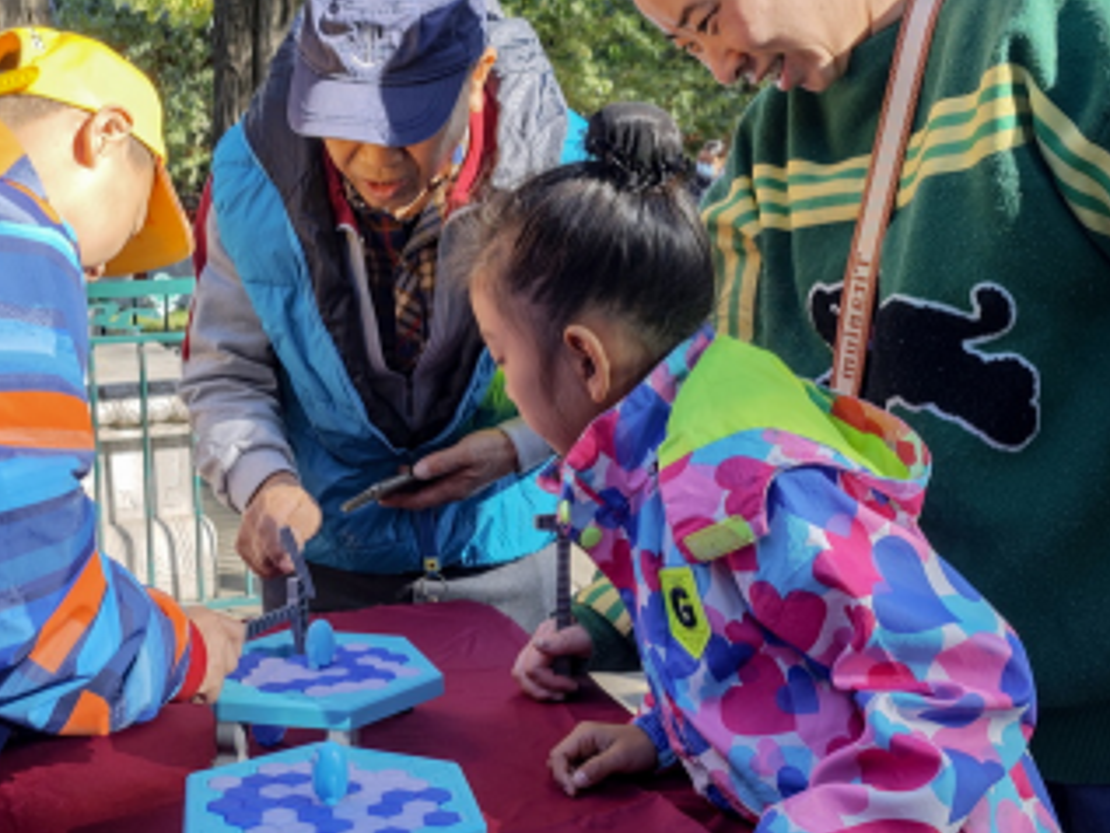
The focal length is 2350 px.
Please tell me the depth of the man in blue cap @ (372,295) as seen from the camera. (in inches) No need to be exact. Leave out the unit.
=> 101
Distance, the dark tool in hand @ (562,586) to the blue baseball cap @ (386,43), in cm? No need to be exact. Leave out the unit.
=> 59
